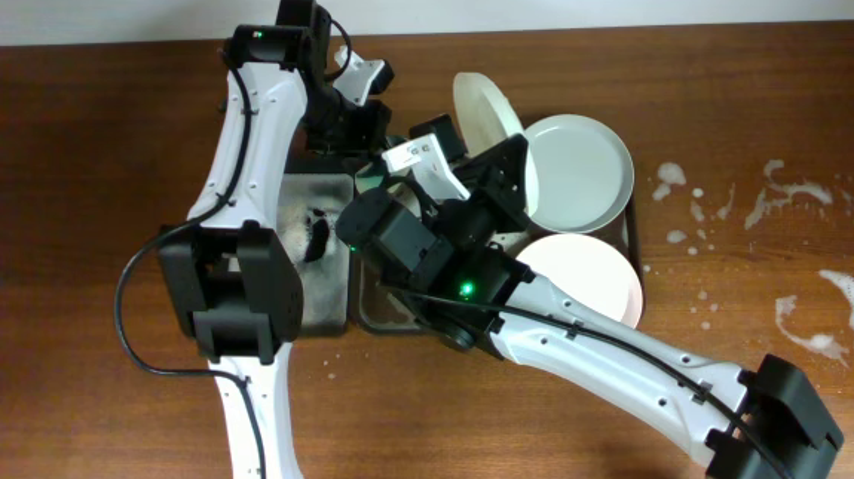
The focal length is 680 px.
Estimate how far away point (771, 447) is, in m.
0.466
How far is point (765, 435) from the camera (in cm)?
47.3
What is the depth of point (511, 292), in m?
0.522
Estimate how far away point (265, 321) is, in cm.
57.6
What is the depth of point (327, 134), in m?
0.778
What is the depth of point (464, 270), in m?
0.550
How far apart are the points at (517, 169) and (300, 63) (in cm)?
23.2
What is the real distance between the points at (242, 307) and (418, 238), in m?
0.165
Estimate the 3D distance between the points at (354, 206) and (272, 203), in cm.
7.7
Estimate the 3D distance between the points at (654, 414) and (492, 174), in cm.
25.6
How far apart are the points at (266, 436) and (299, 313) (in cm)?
12.0
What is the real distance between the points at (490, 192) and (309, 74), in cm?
22.7
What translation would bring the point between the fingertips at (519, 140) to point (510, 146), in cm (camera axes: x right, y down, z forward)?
-1.0, 0.8, -1.7
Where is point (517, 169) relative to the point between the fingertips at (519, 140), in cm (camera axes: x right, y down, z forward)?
-0.3, 3.2, -1.8
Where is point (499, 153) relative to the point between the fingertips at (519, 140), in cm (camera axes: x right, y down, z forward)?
-2.1, 1.7, -3.0
